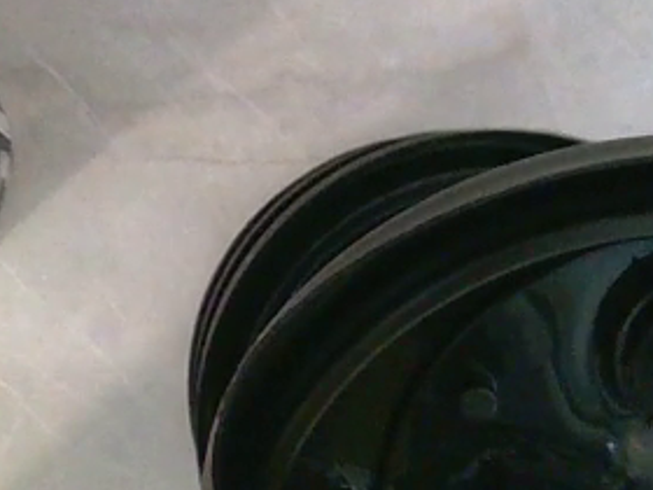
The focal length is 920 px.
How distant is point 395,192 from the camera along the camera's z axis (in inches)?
6.09

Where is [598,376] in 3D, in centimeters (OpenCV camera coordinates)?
(2.8, 1.4, 10.0)

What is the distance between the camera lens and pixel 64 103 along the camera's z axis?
183mm

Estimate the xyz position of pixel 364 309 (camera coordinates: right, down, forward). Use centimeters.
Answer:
(0.3, 0.6, 8.5)

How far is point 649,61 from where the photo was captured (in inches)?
7.79

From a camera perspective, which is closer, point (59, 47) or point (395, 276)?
point (395, 276)

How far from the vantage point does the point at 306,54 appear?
18.9 cm

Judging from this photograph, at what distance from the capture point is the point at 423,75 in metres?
0.192

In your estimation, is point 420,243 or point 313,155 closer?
point 420,243

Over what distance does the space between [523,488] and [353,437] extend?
0.019 m

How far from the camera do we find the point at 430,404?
101mm

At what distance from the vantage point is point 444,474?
0.103m

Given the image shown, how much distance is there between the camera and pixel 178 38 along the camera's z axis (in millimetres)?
186

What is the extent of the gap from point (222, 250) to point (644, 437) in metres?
0.103

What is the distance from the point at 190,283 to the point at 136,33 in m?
0.053

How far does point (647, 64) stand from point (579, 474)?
120 millimetres
